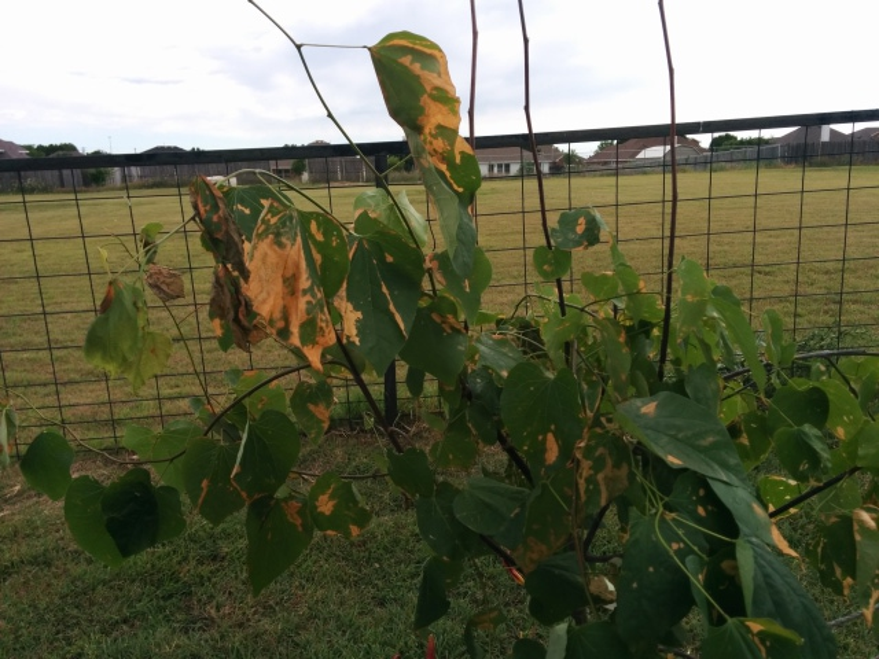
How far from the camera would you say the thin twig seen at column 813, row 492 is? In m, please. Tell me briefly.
0.899 m from the camera.
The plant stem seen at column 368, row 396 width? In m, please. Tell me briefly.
About 0.006 m across.
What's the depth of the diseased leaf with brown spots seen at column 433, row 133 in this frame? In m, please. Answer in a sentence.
The diseased leaf with brown spots seen at column 433, row 133 sits about 0.709 m away.
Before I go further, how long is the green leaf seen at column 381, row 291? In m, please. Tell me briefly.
Roughly 0.090 m at its longest.
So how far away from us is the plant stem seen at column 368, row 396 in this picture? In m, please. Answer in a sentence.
It's roughly 0.868 m from the lens.
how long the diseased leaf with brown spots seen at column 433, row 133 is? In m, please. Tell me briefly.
Looks like 0.153 m.
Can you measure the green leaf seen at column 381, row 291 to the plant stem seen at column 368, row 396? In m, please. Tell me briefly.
Close to 0.175 m.
